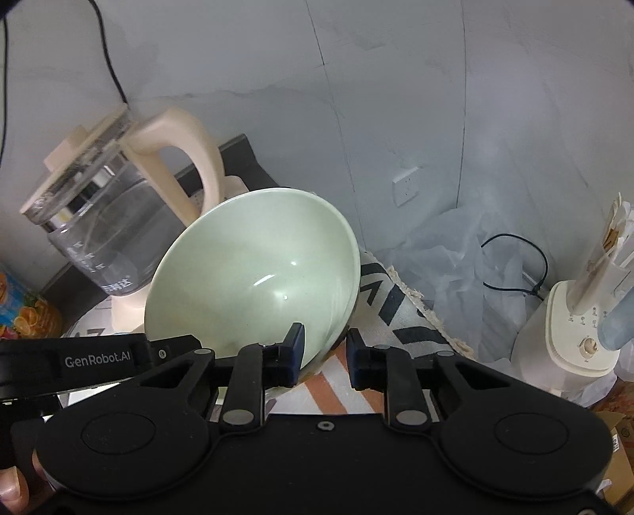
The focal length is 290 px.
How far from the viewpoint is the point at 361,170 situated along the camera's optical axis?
0.600 metres

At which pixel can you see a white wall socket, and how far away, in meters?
(405, 185), 0.714 meters

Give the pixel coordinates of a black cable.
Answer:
(545, 259)

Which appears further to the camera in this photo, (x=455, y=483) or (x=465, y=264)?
(x=465, y=264)

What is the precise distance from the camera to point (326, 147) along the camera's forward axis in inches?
20.26

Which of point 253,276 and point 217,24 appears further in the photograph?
point 217,24

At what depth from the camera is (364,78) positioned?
45.4 centimetres

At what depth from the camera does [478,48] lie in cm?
47.5

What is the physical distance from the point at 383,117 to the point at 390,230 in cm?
33.2

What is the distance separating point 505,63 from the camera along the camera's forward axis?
444mm

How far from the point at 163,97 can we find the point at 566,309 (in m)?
0.754

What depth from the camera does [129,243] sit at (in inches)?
8.70

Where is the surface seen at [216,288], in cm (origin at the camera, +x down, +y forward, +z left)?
(2.0, 20.6, 8.0)

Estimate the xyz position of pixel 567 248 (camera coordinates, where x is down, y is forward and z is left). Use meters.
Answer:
(-0.033, 0.579, -0.631)

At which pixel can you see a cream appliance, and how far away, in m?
(571, 332), 0.390 m

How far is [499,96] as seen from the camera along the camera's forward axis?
523mm

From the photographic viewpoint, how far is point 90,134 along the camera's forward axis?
0.167 m

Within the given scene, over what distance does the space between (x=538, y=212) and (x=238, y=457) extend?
2.719 ft

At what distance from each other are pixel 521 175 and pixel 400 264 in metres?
0.417

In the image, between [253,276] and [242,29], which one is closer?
[253,276]
